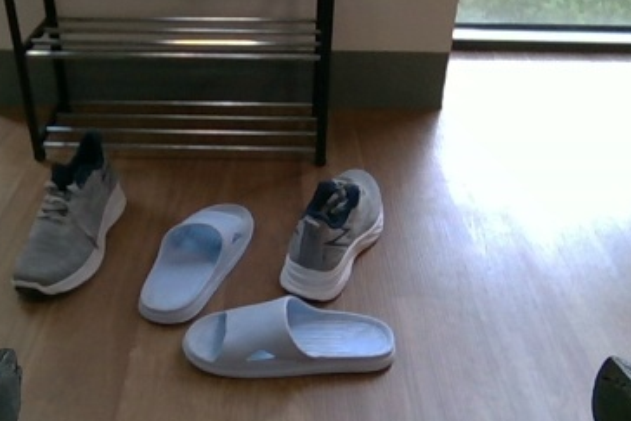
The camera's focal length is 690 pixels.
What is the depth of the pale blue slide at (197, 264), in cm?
98.4
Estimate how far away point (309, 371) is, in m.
0.786
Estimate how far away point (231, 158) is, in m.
1.224
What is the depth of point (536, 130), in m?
1.316
